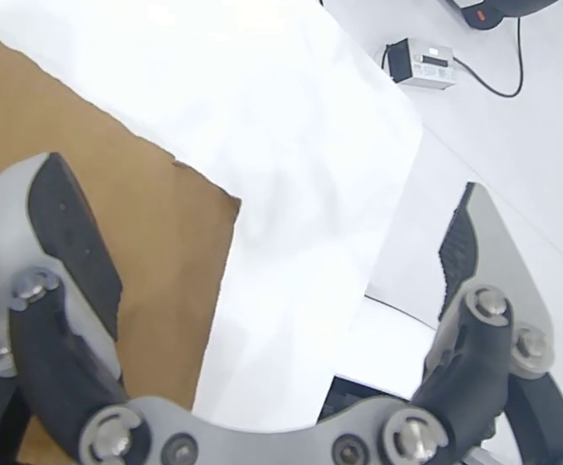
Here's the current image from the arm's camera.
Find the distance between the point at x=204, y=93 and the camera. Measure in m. 0.306 meters
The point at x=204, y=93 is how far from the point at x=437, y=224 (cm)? 132.4 centimeters
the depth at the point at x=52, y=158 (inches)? 4.2 inches
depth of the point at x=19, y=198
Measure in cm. 9.3 centimeters
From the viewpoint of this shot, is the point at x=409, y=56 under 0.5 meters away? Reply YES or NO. NO
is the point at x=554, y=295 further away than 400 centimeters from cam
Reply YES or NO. NO
